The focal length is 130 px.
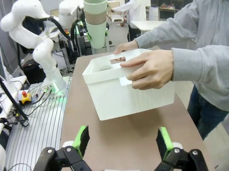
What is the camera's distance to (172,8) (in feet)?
17.58

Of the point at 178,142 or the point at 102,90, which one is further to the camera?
the point at 178,142

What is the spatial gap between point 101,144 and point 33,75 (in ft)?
7.64

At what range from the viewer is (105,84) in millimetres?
361

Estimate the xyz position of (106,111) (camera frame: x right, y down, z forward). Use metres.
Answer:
(-0.022, 0.071, 0.407)

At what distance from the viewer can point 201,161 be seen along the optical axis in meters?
0.06

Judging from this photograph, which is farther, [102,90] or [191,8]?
[191,8]

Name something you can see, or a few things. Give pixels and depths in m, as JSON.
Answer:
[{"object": "basket", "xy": [121, 94], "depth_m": 0.380}]

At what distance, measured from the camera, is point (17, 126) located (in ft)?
2.32

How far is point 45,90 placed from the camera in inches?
35.11

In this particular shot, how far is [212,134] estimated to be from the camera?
1.24 metres

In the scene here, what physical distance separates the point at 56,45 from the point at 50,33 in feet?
1.29

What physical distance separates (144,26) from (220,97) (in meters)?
1.67

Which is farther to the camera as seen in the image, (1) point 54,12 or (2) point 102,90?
(1) point 54,12

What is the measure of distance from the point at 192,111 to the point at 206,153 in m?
0.47

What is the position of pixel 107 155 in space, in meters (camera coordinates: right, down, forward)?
(-0.022, 0.251, 0.443)

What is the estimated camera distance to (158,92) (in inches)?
15.48

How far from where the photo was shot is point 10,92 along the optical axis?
0.81 m
